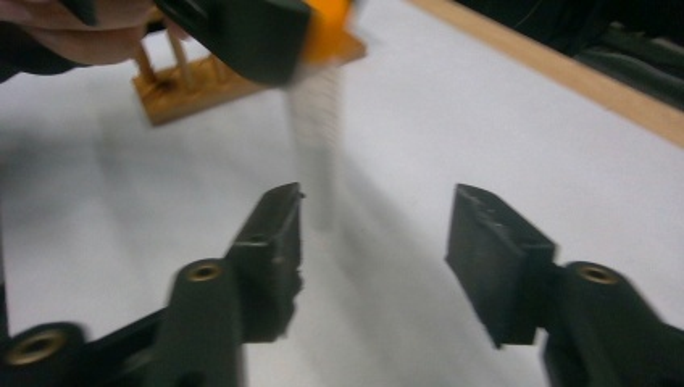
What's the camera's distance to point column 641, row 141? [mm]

316 mm.

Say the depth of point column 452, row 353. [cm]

19.8 cm.

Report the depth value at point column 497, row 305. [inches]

3.0 in.

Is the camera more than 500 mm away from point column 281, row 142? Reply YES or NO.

NO.

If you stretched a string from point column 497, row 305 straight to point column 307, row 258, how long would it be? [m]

0.171 m.

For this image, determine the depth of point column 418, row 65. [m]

0.396 m.

